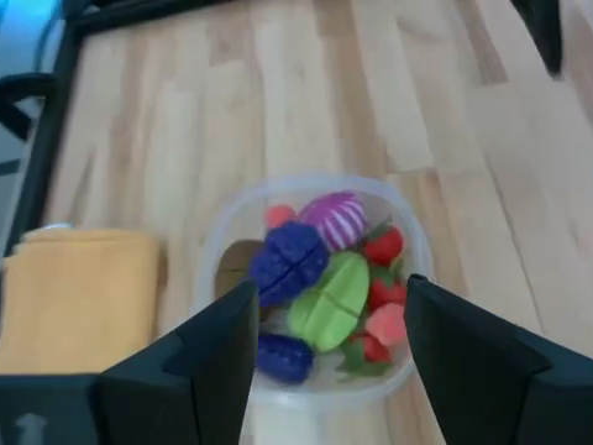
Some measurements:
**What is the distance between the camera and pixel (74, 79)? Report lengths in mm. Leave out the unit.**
510

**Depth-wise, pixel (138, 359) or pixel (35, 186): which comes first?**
pixel (138, 359)

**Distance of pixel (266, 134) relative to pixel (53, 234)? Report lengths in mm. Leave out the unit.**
220

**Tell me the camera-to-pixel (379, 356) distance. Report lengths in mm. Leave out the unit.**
271

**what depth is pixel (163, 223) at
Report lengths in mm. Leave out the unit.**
390

